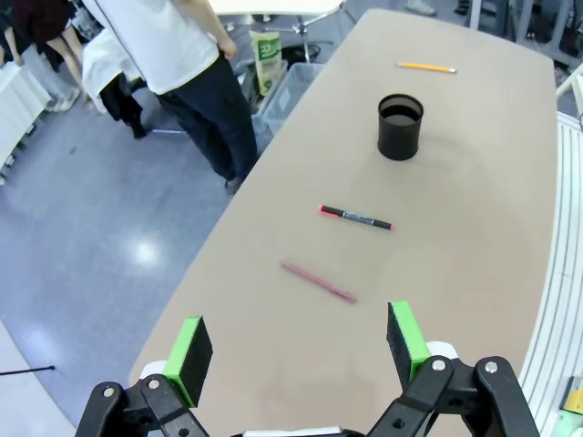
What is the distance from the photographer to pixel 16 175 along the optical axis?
2665mm

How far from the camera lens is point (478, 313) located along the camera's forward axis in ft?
1.498

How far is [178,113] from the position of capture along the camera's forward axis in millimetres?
1312

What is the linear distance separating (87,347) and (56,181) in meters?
1.577

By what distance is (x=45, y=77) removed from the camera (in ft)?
8.643

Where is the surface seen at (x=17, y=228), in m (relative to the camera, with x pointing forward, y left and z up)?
(2.265, 2.497, -0.041)

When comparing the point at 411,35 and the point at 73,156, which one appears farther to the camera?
the point at 73,156

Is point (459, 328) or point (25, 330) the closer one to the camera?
point (459, 328)

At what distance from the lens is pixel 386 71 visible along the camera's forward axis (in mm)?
729

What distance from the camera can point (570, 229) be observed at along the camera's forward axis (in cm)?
59.0

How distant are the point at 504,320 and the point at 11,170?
169.50 inches

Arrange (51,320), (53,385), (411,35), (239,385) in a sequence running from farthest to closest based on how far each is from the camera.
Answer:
(51,320), (53,385), (411,35), (239,385)

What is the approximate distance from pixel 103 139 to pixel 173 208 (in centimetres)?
119.3

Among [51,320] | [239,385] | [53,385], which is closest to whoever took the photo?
[239,385]

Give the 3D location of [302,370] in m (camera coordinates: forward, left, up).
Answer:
(0.479, -0.016, -0.227)

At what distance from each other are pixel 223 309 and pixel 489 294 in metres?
0.449

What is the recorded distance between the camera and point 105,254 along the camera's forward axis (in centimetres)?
188.3

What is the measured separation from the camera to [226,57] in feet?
3.741

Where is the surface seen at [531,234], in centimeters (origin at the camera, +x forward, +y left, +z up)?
(48.8, -43.1, -1.8)

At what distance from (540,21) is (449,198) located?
8.290ft

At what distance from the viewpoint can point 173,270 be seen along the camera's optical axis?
1.723 m

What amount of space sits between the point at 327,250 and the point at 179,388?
46.8cm

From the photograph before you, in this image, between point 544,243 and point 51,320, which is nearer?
point 544,243
